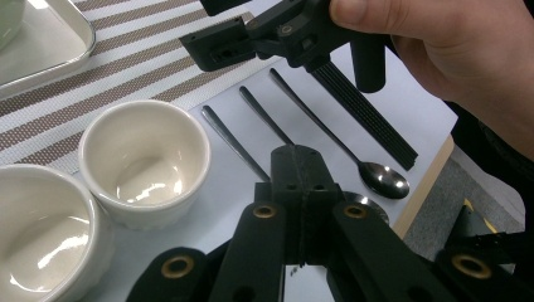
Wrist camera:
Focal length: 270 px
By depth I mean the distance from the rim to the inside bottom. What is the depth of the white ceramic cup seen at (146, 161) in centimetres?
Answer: 6.3 cm
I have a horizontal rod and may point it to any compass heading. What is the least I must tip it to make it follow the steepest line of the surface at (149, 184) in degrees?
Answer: 4 degrees
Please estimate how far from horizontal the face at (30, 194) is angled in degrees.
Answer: 87 degrees
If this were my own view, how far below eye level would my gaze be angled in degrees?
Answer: 57 degrees
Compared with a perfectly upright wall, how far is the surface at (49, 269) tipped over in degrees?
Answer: 87 degrees
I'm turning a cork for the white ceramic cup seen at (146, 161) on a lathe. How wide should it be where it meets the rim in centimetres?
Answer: 5.7 cm
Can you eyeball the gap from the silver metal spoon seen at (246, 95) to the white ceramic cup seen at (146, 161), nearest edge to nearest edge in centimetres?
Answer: 9.0 cm
